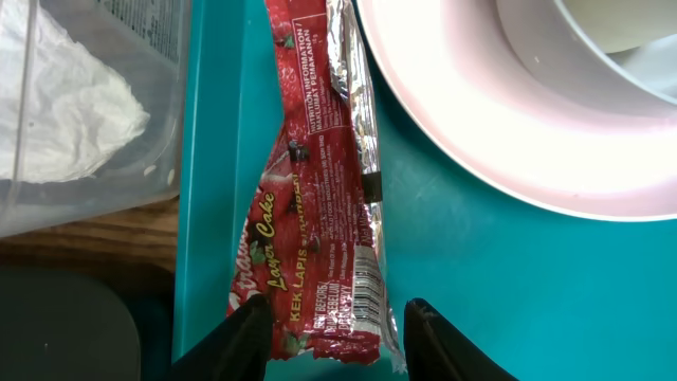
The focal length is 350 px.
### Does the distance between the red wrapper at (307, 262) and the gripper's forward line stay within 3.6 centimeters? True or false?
True

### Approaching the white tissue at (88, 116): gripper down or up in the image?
Up

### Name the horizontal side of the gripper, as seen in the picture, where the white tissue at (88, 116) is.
Left

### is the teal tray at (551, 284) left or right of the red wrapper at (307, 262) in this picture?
Right

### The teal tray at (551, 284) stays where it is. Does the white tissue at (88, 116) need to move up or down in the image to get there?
Down

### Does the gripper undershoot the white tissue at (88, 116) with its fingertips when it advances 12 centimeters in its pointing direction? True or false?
False

